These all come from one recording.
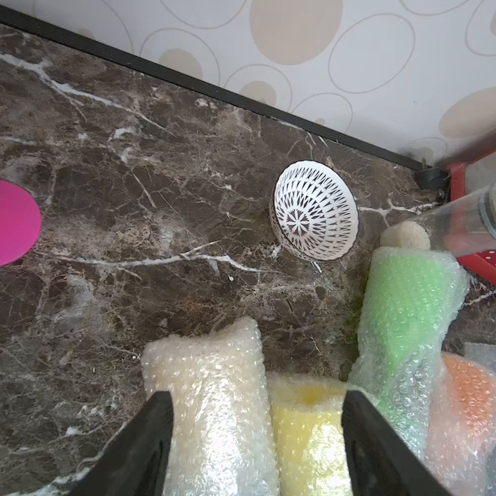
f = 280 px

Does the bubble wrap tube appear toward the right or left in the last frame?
right
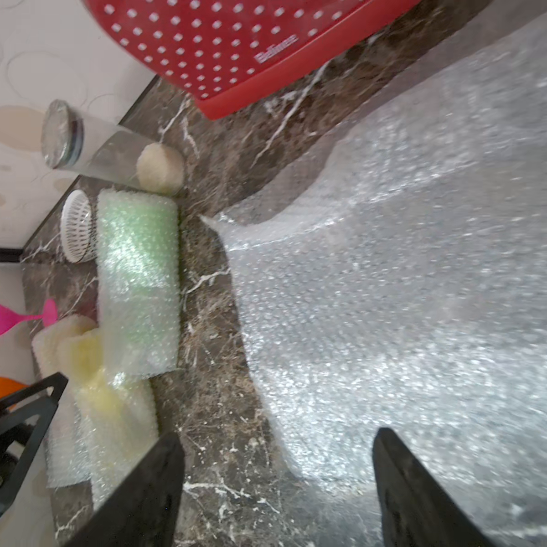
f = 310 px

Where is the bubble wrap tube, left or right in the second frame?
left
